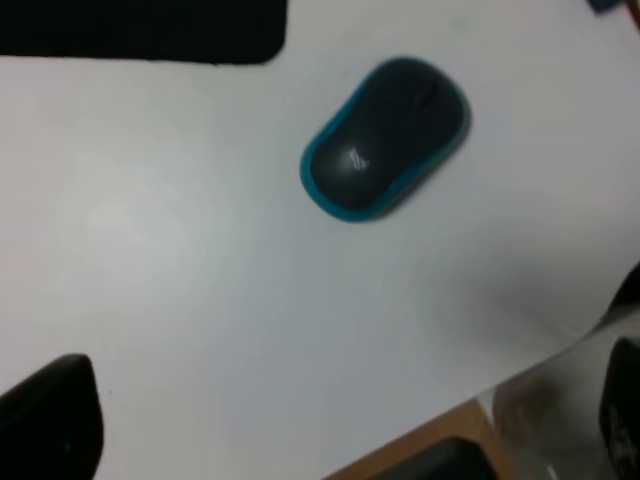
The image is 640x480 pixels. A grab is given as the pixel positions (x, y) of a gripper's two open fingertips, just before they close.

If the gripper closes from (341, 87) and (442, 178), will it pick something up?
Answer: Yes

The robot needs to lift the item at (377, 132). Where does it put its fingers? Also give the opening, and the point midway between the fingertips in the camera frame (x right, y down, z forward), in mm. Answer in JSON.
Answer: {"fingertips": [[331, 92], [429, 194]], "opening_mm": 77, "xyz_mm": [30, -55, 331]}

